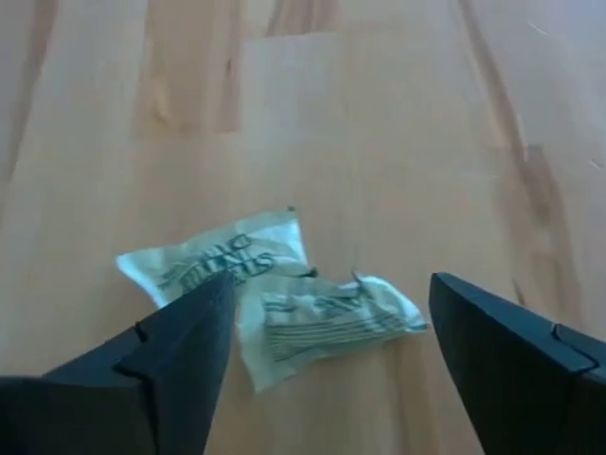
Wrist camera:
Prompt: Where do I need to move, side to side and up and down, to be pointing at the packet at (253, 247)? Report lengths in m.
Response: 0.026m left and 0.004m up

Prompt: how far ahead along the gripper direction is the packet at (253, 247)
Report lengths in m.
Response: roughly 0.024m

